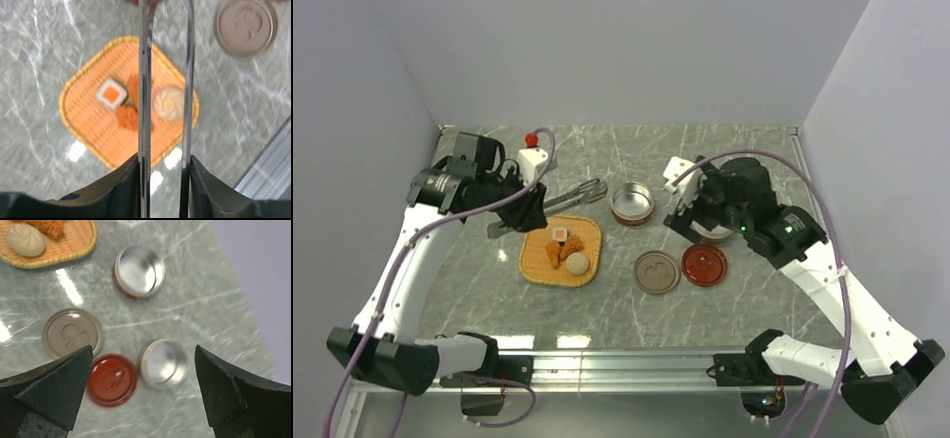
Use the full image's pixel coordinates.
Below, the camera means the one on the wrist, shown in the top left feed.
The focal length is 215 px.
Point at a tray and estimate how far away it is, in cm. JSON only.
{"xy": [87, 109], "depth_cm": 35.7}
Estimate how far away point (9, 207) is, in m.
0.034
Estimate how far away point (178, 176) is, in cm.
40.7
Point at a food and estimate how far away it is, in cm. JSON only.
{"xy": [168, 102], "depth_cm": 33.9}
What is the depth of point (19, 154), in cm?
36.3
